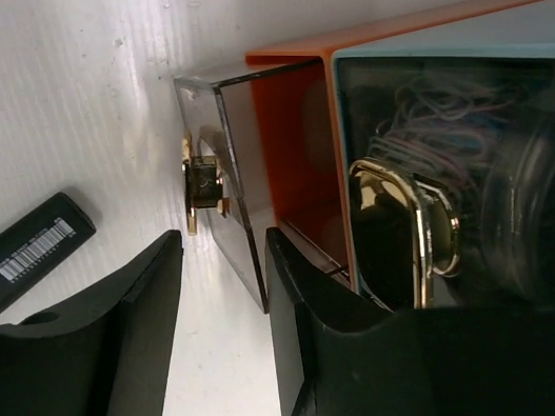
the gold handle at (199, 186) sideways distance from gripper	Left 1cm
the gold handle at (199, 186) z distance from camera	15cm
